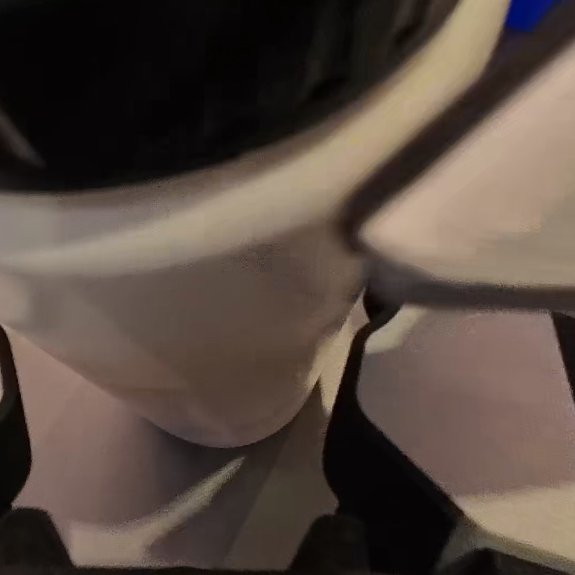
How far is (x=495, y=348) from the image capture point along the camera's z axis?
0.09m

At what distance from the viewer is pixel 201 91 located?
0.03 m

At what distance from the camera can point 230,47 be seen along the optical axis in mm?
30

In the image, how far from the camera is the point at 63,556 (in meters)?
0.06

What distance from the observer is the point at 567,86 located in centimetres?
3.9

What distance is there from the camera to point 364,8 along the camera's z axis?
0.106 ft

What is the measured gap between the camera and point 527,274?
0.151 ft

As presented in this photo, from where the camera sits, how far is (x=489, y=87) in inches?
1.77
